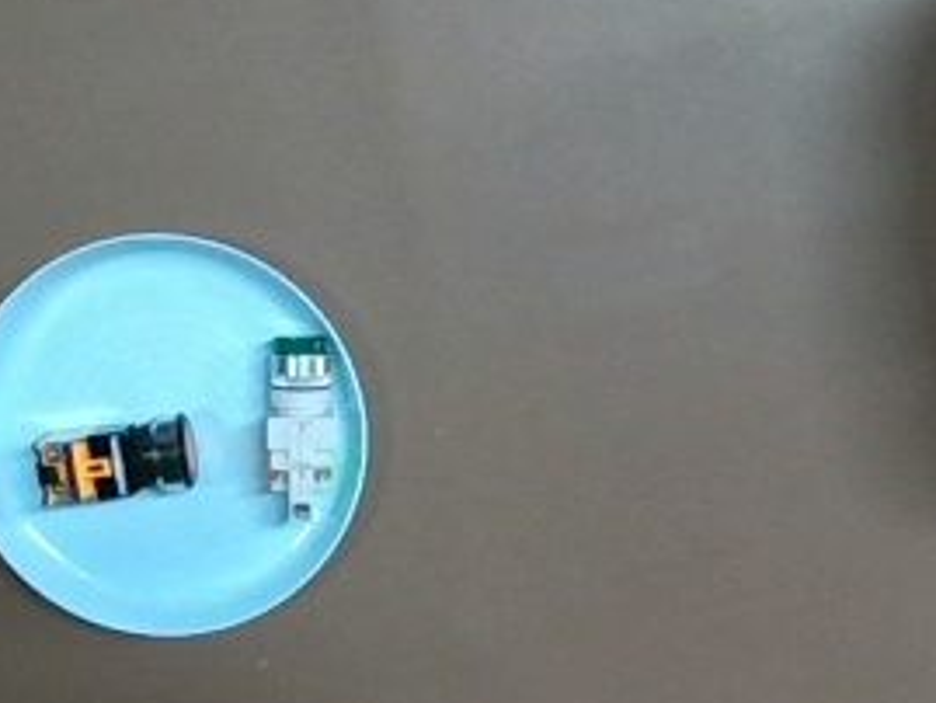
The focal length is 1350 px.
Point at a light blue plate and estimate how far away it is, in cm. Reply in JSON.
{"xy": [137, 328], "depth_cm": 61.2}
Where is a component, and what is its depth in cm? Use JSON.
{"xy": [297, 433], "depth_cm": 59.2}
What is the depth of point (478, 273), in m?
0.613
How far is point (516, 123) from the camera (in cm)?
60.0
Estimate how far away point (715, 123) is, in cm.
60.2
